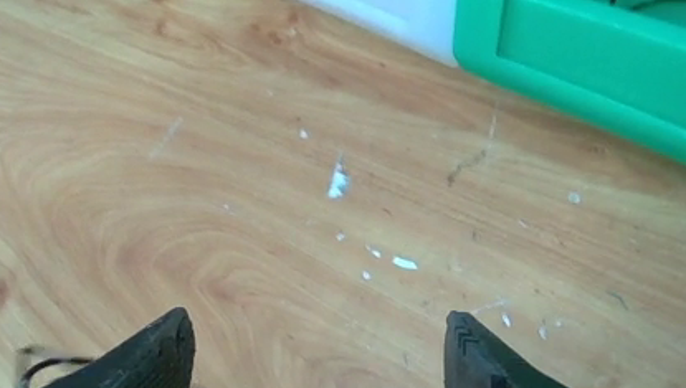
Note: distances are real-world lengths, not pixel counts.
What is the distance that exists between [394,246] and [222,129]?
0.099 meters

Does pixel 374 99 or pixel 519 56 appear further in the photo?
pixel 374 99

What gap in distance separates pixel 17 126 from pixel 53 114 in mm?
26

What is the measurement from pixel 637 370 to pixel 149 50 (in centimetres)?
25.5

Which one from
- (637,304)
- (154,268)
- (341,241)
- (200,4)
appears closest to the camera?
(637,304)

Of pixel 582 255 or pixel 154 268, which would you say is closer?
pixel 582 255

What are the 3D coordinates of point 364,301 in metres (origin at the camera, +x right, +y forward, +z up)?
(0.007, 0.222, -0.034)

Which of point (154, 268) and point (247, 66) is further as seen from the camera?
point (247, 66)

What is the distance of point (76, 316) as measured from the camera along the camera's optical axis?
28.4 centimetres

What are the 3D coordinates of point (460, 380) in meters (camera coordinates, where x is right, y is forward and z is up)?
(0.021, 0.126, -0.034)

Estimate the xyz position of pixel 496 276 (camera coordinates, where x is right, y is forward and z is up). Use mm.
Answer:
(45, 205, -24)

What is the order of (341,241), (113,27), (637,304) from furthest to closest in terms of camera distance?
(113,27)
(341,241)
(637,304)

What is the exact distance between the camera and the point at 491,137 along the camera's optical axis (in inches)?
8.88

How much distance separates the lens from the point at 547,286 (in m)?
0.196

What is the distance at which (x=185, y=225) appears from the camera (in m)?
0.275

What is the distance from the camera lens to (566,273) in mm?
195

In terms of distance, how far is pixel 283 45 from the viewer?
292 millimetres

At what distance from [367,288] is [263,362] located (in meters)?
0.043

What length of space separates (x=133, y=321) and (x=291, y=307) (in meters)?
0.072

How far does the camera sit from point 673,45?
15.9cm

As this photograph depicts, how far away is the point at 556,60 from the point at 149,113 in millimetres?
194

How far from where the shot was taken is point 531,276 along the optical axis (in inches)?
7.86

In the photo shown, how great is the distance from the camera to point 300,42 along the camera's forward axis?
0.944 feet
